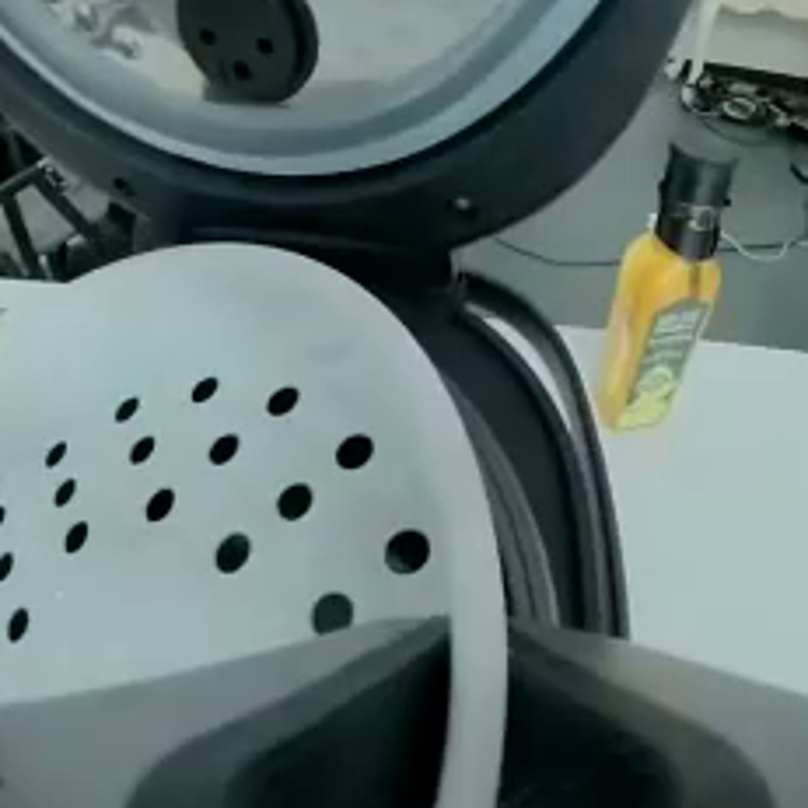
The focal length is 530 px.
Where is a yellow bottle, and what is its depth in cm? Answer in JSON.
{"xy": [669, 278], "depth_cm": 27.3}
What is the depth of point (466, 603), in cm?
10.1
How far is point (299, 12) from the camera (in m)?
0.130
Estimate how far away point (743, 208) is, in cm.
188.7
